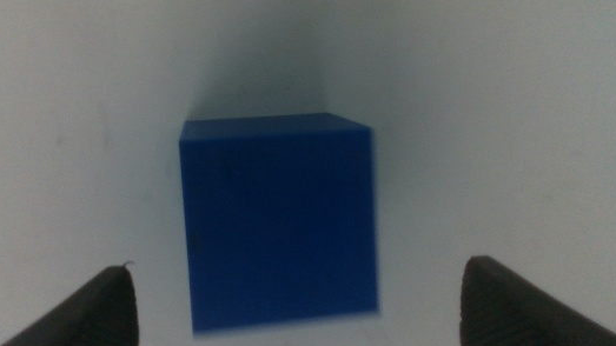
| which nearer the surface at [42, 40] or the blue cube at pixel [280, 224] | The blue cube at pixel [280, 224]. |
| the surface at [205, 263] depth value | 0.14 meters. |
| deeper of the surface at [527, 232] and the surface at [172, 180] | The surface at [527, 232]. |
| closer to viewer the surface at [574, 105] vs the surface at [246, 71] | The surface at [246, 71]. |
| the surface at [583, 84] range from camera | 0.21 meters. |
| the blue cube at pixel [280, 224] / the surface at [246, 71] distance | 0.06 meters. |
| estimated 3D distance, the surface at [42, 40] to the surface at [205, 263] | 0.09 meters. |
